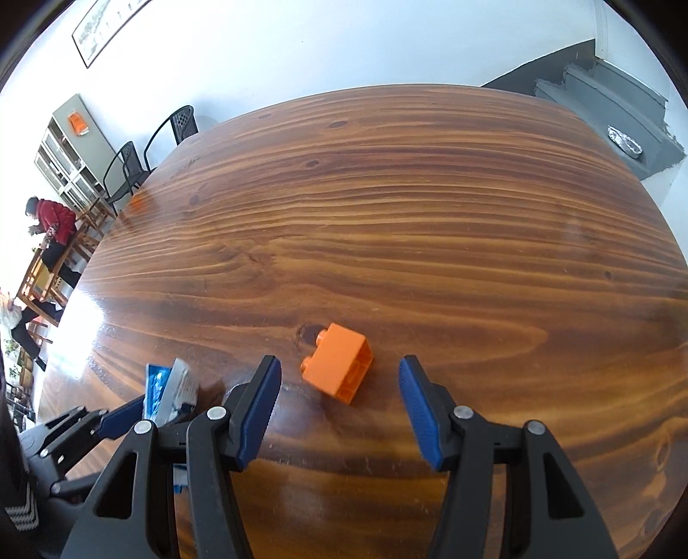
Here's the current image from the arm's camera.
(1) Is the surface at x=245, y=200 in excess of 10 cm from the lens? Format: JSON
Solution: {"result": true}
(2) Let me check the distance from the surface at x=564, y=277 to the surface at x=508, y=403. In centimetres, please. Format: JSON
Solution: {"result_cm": 10.2}
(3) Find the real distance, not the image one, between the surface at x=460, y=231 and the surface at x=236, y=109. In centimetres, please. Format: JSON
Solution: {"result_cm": 200.8}
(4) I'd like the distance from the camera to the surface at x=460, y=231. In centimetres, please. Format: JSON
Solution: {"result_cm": 17.6}
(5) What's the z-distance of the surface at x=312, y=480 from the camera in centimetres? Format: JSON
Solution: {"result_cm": 11.5}
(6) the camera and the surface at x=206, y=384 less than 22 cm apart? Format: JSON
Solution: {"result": true}
